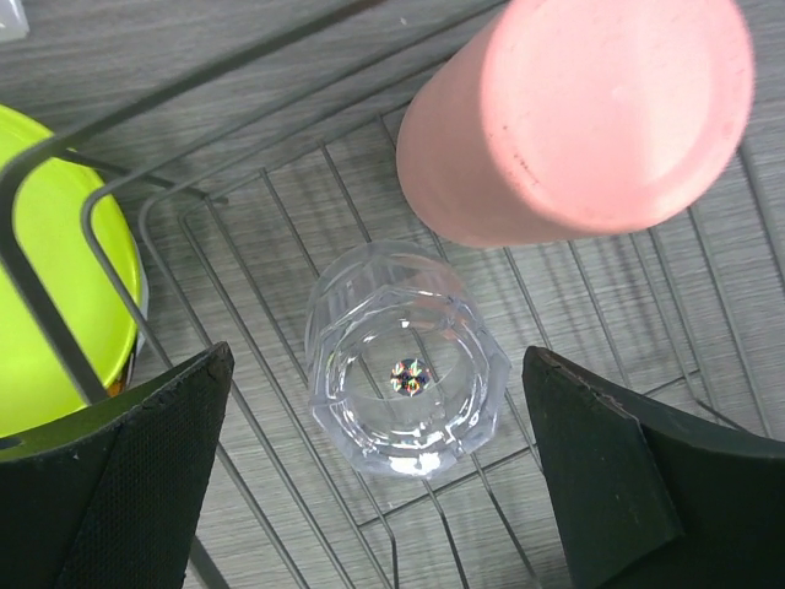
**my fingertips and the yellow-green plate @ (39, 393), less than 0.1 m apart? True or false?**
false

**In the direction the fingers point, how far is the pink cup ahead of the jaws in metres?**
around 0.012 m

**How far left or right should I steer the arm to line up with the pink cup in metres?**
right by 0.044 m

